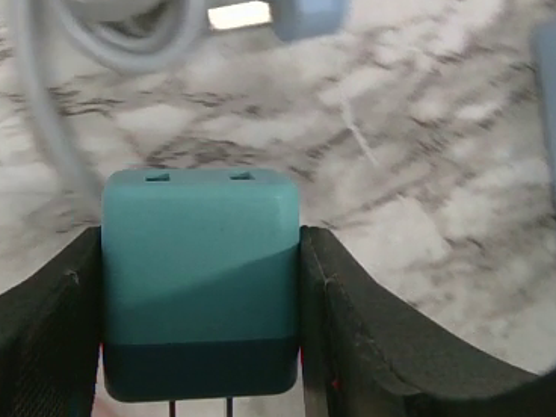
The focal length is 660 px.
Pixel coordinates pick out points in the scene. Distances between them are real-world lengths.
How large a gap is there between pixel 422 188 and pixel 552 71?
0.195 ft

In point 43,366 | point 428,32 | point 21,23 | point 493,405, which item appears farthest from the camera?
point 428,32

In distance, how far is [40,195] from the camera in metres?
0.198

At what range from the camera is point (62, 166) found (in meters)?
0.197

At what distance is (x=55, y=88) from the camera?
0.632 feet

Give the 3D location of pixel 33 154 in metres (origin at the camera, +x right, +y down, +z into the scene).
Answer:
(-0.075, -0.016, 0.195)

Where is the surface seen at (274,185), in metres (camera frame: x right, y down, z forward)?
(-0.001, -0.005, 0.132)

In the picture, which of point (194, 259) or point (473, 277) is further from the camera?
point (473, 277)

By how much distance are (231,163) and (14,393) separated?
5.63 inches

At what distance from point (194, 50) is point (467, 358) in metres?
0.148

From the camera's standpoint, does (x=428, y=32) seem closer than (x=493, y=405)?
No

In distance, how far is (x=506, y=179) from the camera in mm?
243

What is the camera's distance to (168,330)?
13.0cm

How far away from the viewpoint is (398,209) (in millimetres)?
233

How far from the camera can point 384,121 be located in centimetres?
22.5

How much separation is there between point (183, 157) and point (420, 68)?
0.087 m

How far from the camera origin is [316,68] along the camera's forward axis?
215 millimetres

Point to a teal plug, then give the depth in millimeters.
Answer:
(200,274), 130 millimeters
